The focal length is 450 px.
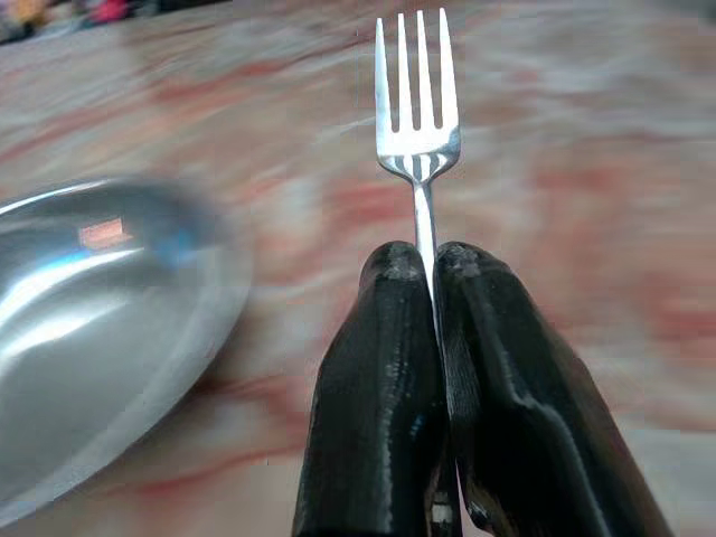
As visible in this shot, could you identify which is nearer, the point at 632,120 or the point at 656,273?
the point at 656,273

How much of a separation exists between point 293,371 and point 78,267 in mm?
125

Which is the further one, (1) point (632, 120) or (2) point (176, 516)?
(1) point (632, 120)

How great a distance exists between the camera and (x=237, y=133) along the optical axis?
1.176 feet

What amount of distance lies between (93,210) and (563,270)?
0.23 m

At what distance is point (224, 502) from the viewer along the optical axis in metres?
0.15

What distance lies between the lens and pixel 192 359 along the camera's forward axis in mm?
148

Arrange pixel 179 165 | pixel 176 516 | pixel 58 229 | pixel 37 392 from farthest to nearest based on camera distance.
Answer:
pixel 179 165 > pixel 58 229 > pixel 37 392 > pixel 176 516

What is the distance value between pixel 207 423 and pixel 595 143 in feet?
0.91

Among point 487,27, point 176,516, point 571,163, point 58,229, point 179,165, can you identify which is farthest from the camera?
point 487,27

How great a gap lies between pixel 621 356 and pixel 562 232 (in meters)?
0.08

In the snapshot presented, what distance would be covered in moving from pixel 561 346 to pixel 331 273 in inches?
6.52

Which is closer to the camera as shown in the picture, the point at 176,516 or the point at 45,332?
the point at 176,516

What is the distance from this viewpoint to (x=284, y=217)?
26.4 cm

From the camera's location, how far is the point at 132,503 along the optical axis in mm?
151

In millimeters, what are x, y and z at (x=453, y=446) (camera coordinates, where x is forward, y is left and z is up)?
(68, -15, -28)

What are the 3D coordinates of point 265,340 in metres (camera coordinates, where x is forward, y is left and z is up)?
(0.197, 0.039, -0.035)

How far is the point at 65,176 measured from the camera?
0.34 metres

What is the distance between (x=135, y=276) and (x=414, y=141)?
0.514 feet

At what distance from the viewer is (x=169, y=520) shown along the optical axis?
0.15m

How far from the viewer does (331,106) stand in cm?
37.4

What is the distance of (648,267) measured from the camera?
0.669ft

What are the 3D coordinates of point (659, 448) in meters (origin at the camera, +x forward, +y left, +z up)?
(0.146, -0.100, -0.061)
